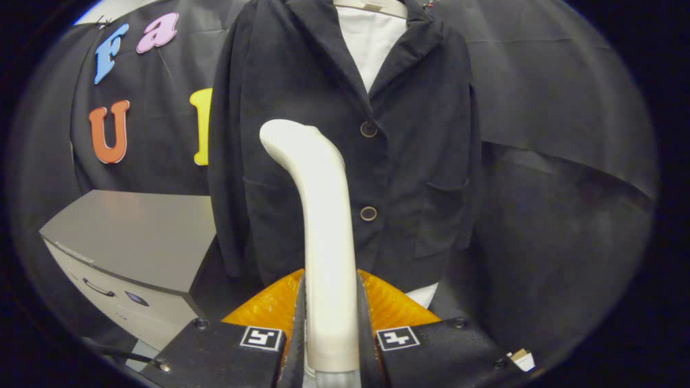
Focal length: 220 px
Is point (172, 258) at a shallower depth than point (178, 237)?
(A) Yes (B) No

(A)

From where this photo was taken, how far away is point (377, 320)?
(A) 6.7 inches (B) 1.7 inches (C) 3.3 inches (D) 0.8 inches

(C)

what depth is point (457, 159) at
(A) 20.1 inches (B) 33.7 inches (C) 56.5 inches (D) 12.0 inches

(D)

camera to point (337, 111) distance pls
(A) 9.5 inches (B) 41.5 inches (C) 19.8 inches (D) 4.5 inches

(A)

